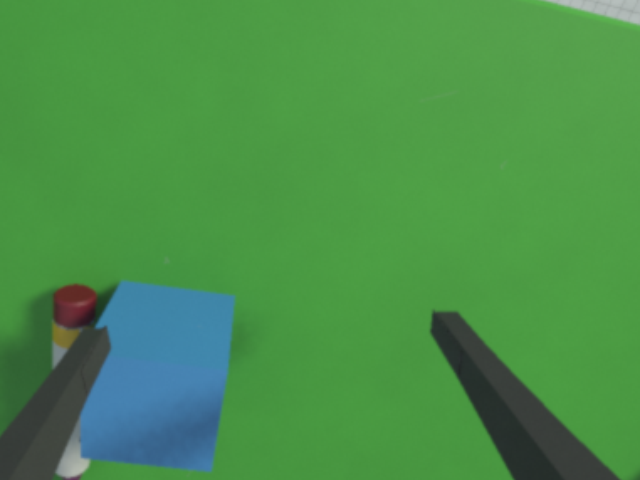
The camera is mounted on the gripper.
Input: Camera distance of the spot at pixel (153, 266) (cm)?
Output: 17.1
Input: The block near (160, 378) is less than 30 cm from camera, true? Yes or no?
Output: Yes
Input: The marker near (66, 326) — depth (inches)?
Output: 6.3
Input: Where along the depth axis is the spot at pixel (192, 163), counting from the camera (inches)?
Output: 6.2
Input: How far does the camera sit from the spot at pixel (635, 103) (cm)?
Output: 17.0
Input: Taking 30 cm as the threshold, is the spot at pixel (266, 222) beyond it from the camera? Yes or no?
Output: No
